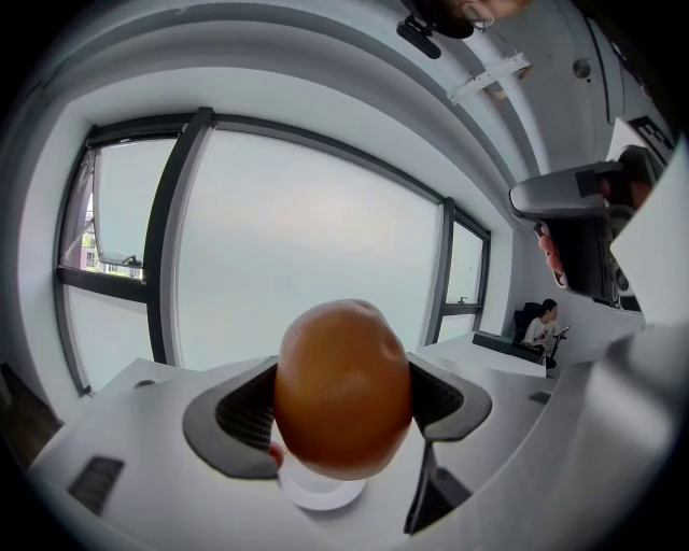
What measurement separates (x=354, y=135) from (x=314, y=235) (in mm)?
543

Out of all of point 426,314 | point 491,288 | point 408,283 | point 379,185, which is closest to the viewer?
point 379,185

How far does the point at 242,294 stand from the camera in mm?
657

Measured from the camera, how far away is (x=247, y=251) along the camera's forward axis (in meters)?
0.650

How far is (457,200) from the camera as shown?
1063 millimetres

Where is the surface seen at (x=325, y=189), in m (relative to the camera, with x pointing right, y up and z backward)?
(-0.099, 0.442, -0.772)

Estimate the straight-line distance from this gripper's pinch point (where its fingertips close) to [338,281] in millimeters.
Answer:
740

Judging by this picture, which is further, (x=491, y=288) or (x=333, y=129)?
(x=491, y=288)

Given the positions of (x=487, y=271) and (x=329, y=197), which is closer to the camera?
(x=329, y=197)

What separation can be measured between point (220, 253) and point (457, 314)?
1.760 metres

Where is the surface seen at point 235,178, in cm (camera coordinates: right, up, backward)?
(-49.5, 44.4, -58.7)

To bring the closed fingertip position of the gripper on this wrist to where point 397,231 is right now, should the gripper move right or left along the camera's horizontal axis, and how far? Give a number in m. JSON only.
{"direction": "right", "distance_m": 0.328}

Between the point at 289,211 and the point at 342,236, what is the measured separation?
11.63 inches

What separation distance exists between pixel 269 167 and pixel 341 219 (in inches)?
17.32

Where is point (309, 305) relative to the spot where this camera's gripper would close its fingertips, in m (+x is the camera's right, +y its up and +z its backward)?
(-0.185, -0.091, -0.683)

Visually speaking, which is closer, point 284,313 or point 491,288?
point 284,313

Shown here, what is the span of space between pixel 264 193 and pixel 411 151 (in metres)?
0.767

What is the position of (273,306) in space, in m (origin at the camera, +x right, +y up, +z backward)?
(-0.332, -0.141, -0.720)

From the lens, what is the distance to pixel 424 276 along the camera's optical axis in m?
1.140

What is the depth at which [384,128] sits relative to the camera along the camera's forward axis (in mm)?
577

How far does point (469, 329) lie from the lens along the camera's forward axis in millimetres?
1554

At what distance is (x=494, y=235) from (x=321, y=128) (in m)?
1.956

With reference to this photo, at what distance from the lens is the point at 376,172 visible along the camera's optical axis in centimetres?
88.0

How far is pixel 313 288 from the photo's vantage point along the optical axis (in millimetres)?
795

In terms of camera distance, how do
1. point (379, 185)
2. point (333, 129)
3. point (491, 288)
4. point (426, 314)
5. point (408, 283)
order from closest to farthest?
point (333, 129)
point (379, 185)
point (408, 283)
point (426, 314)
point (491, 288)

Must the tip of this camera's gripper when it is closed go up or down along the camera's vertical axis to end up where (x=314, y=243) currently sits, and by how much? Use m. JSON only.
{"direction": "up", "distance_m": 0.212}

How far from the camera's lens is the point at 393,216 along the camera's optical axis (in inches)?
38.05
